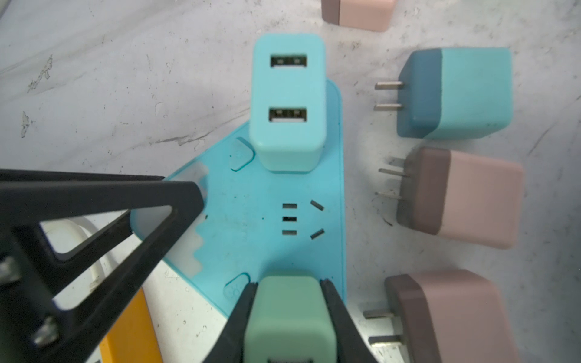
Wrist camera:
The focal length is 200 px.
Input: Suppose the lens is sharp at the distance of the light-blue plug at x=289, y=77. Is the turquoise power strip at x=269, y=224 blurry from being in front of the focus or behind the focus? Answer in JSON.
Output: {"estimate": "behind the focus"}
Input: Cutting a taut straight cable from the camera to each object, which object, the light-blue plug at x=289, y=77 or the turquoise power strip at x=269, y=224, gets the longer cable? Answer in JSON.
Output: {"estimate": "the turquoise power strip"}
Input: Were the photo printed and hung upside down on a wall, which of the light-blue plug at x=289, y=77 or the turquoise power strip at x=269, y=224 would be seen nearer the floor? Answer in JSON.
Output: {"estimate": "the light-blue plug"}
